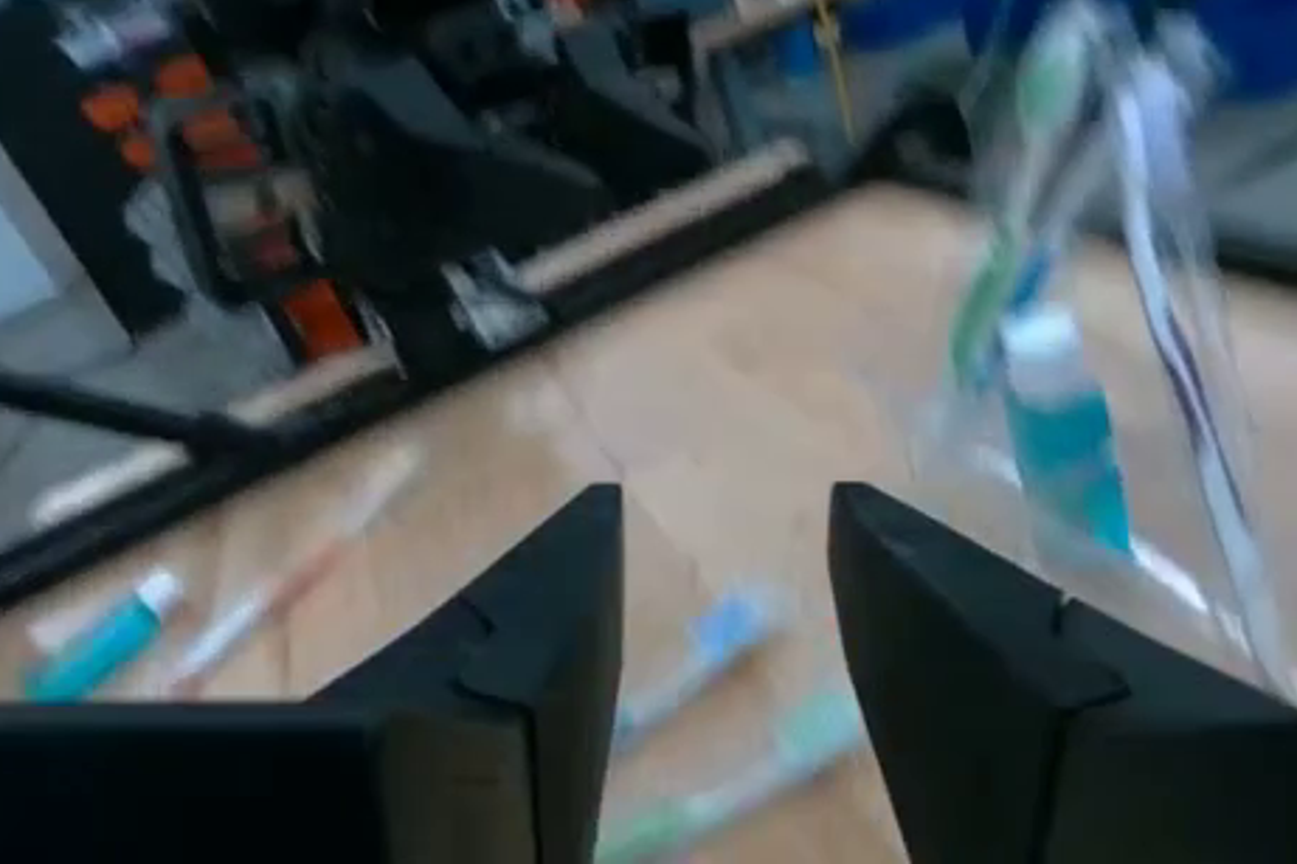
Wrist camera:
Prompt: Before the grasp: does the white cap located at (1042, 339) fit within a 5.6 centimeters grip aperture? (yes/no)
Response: Yes.

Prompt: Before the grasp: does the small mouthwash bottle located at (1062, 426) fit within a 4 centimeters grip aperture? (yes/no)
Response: Yes.

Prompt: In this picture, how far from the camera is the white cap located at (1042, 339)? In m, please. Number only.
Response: 0.283

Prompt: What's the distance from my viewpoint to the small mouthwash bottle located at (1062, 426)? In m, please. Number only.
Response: 0.287

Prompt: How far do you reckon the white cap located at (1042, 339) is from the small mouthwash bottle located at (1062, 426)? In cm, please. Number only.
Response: 2.9

